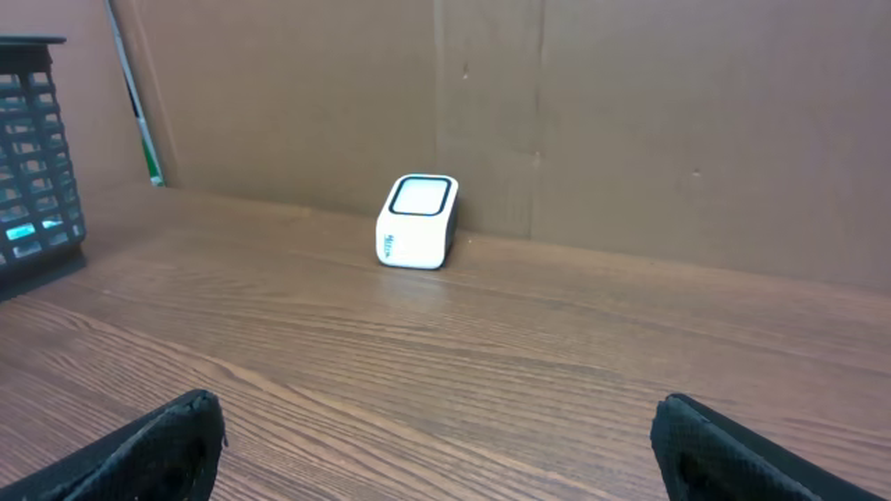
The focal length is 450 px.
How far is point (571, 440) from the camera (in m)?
0.324
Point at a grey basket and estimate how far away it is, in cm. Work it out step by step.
Pixel: (42, 217)
Opposite edges: (42, 36), (42, 265)
Span in the image = 265 - 36 = 229 px
Real span ≈ 26.5 cm
Distance from the camera = focal length · real span / span in the image = 450 · 26.5 / 229 = 52.1 cm
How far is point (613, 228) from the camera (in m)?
0.601
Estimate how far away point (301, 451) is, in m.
0.321
